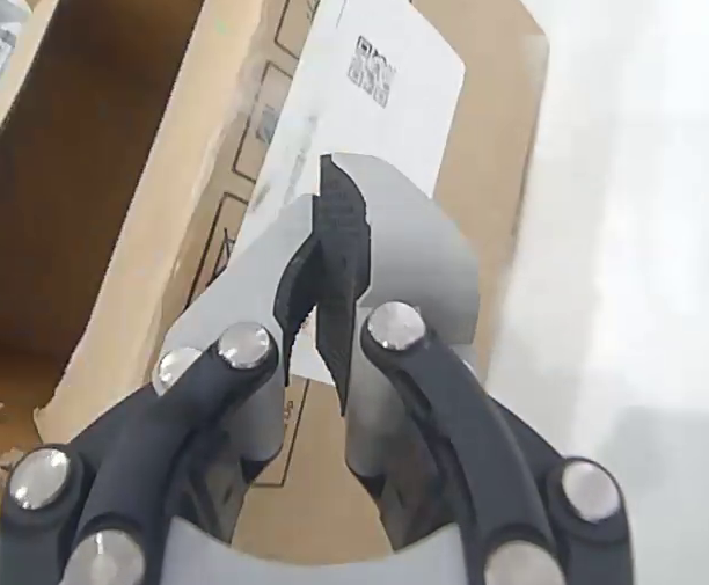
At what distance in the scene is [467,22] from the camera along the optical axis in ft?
0.665

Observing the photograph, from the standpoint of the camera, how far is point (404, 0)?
0.578 ft

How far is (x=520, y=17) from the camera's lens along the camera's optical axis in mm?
232

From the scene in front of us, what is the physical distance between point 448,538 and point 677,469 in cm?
14.1

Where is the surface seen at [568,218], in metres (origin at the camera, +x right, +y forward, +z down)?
(0.085, 0.225, -0.030)

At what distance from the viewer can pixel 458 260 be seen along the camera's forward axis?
9.6 centimetres

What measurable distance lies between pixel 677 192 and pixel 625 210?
0.019 metres

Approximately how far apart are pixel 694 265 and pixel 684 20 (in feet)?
0.352

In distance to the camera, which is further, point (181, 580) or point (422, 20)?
point (422, 20)

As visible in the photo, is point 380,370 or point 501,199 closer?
point 380,370

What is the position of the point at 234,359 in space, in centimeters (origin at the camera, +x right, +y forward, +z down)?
(-1.8, 8.1, 0.9)

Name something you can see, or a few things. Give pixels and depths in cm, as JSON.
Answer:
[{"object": "white label", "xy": [377, 73], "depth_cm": 17.1}, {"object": "box", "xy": [497, 97], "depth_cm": 22.0}]

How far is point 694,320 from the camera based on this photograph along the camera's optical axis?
0.614ft

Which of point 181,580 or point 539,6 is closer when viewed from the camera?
point 181,580

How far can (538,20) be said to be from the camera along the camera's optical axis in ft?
0.861

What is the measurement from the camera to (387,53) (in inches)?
6.84

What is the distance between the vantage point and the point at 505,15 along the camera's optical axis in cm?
22.1

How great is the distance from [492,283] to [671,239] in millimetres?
66
